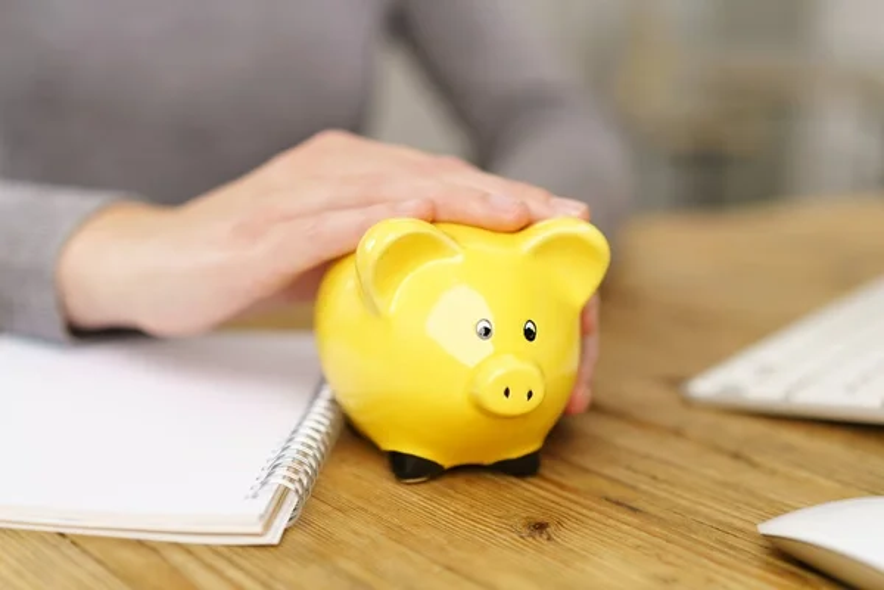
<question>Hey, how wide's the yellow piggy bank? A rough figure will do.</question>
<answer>Approx. 9 cm</answer>
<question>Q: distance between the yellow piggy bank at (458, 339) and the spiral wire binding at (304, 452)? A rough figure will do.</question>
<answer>Approx. 6 cm</answer>
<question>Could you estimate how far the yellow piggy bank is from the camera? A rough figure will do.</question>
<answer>Approx. 49 cm</answer>
